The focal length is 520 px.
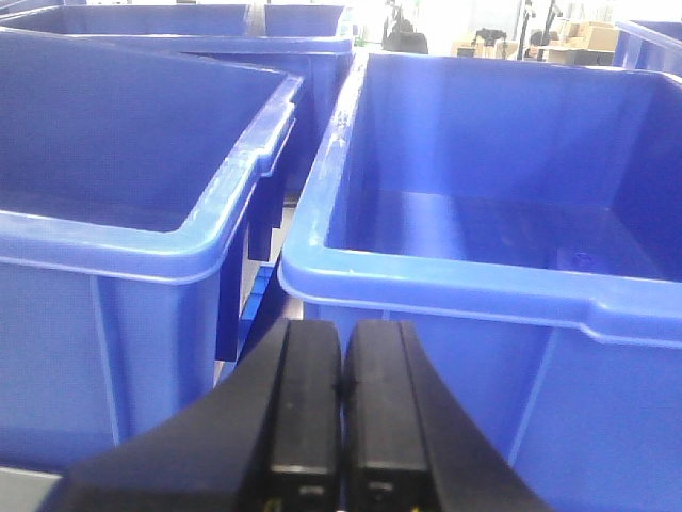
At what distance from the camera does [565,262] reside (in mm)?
541

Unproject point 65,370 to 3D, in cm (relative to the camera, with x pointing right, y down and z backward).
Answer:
(-12.6, 6.5, -25.6)

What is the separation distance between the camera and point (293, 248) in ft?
0.704

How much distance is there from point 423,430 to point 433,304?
0.130 metres

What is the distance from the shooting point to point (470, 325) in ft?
0.704

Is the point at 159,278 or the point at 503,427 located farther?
the point at 503,427

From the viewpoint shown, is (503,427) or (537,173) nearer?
(503,427)

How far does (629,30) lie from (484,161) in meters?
0.536

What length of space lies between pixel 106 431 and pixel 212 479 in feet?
0.822

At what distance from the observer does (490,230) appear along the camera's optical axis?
0.595m

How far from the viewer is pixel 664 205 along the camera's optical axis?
54.1 centimetres

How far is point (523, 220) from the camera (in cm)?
62.3

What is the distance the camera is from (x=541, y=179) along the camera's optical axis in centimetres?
64.8

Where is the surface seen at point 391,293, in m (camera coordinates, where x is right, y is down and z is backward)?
(0.025, 0.023, -0.204)

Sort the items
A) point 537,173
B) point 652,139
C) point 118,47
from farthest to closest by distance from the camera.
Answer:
point 537,173
point 652,139
point 118,47

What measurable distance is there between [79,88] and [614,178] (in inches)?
23.62

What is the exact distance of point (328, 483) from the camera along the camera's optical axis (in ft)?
0.245

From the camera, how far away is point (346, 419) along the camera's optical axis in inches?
3.39

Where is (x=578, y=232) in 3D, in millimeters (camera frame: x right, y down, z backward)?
(284, -3, -602)

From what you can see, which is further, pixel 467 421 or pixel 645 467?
pixel 645 467

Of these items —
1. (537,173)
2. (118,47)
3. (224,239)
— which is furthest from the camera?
(537,173)

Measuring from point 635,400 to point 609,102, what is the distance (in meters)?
0.470

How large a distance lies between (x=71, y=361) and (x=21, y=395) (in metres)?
0.041
